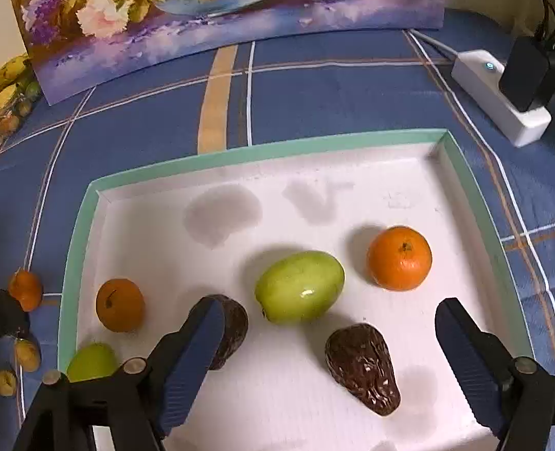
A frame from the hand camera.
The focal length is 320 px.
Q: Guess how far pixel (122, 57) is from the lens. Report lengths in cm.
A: Looks like 34.0 centimetres.
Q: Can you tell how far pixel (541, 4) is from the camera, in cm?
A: It's 28.2 centimetres away.
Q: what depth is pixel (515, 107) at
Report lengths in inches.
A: It's about 8.3 inches away.
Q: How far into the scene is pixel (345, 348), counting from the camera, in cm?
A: 14.8 centimetres.
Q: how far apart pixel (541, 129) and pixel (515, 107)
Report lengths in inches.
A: About 1.5 inches apart.
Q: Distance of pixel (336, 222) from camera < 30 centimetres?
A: yep
